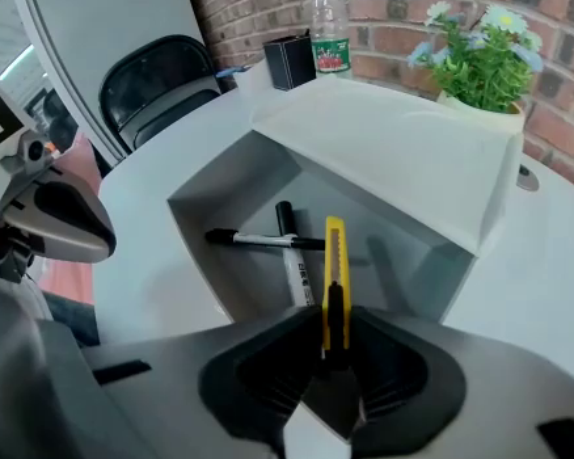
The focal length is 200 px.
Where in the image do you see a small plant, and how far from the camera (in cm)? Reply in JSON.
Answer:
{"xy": [481, 58], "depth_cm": 8.8}

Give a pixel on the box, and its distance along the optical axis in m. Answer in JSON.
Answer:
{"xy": [443, 164], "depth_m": 0.106}

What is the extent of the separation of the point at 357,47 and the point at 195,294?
0.488 meters

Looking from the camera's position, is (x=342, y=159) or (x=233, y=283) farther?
(x=233, y=283)

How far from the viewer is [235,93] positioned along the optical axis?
0.514m

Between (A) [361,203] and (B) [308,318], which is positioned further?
(A) [361,203]

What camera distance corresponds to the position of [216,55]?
0.740 m

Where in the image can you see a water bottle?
(328, 24)

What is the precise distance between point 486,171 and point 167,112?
921mm

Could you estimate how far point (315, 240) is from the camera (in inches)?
6.29

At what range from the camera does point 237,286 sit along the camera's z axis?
6.99 inches

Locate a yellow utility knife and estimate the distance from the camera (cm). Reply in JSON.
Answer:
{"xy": [333, 268], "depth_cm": 12.8}

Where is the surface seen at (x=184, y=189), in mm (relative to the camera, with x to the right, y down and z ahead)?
(-108, -39, 201)

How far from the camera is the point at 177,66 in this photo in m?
0.566

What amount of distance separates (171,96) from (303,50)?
0.556 meters

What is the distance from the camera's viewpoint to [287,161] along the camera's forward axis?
233 mm

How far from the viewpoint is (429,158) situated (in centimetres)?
11.2

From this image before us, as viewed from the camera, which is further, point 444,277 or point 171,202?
point 171,202

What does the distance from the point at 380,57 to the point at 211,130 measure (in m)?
0.375

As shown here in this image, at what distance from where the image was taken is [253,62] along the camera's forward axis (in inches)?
18.76

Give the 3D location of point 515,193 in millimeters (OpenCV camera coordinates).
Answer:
(267, -38, 134)
